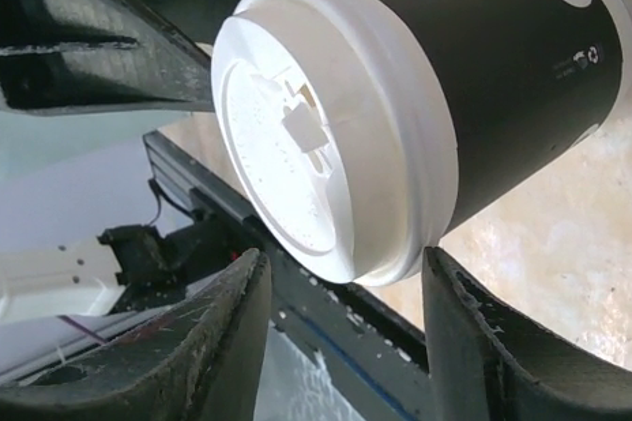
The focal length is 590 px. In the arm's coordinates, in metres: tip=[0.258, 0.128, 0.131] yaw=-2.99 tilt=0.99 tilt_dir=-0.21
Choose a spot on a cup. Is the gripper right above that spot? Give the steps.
Cup: pixel (406, 87)
Where the gripper would land: (345, 258)
Offset right in the image ≈ 0.003 m
Offset up in the image ≈ 0.043 m
Image right, in the arm's axes = (cos(yaw), sin(yaw)) = (cos(-2.99), sin(-2.99)) = (-0.989, -0.151)
Image up, in the arm's axes = (-sin(yaw), cos(yaw)) = (0.151, -0.989)
Move = offset right * image right + offset up * image up = 0.003 * (-0.989, -0.151) + 0.043 * (0.151, -0.989) = (0.004, -0.043) m
New position = tip + move = (0.258, 0.128) + (0.004, -0.043) = (0.262, 0.085) m
Length of the move = sqrt(0.004^2 + (-0.043)^2) = 0.043 m
Lined up (within 0.02 m)? 0.043 >= 0.02, so no
